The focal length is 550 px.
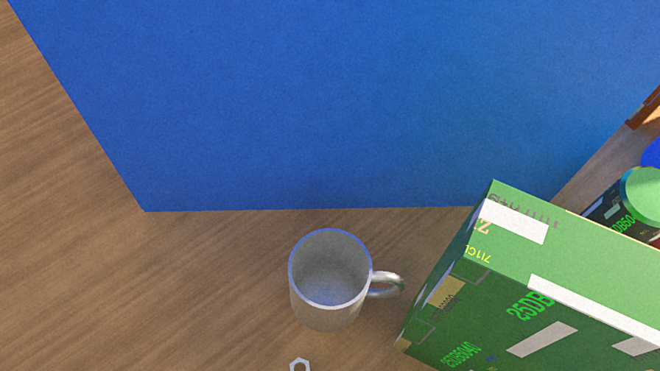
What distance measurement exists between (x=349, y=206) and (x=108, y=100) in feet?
0.962

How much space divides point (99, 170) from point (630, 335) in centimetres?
56.2

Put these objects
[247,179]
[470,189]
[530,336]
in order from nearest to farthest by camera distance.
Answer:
[530,336] → [247,179] → [470,189]

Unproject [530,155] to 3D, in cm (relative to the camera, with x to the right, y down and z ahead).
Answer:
(19.7, -2.9, 53.9)

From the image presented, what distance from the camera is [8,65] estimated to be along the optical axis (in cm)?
70.7

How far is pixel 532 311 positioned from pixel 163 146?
338mm

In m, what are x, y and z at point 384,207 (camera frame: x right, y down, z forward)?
(0.064, 0.026, 0.638)

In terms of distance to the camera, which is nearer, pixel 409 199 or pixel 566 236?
pixel 566 236

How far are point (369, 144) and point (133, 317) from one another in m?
0.303

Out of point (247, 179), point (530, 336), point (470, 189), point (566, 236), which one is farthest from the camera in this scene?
point (470, 189)

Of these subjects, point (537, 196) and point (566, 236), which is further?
point (537, 196)

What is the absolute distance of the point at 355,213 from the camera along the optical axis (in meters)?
0.633

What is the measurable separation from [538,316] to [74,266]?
1.562ft

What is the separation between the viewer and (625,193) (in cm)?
52.0

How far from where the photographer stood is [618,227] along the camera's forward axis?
1.769 feet

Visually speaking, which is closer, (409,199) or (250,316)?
(250,316)

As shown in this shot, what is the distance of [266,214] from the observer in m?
0.628

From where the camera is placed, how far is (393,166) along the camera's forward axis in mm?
549

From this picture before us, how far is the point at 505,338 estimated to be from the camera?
39.3 centimetres

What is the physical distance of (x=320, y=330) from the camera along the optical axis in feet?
1.858

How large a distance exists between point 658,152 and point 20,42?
80.8 cm

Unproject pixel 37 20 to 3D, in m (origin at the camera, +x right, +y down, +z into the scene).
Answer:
(-0.188, -0.106, 0.354)

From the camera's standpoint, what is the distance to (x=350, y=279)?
0.594 metres
